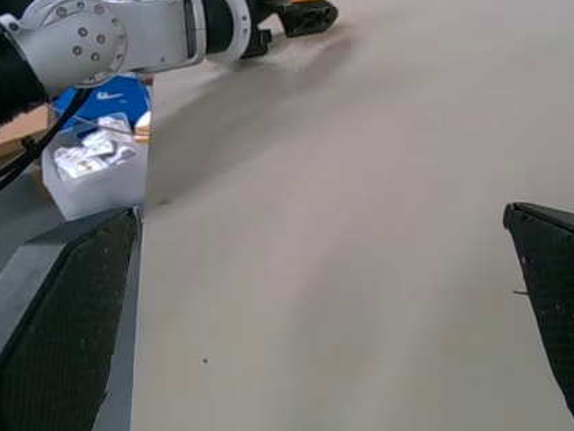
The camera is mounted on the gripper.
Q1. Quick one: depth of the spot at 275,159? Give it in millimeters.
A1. 321mm.

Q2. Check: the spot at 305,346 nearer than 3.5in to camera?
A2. No.

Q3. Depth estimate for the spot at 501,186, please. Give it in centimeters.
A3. 25.3cm.

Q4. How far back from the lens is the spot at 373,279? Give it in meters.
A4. 0.224m.

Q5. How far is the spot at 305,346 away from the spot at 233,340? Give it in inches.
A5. 1.2in.

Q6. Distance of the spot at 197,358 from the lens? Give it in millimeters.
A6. 211mm.

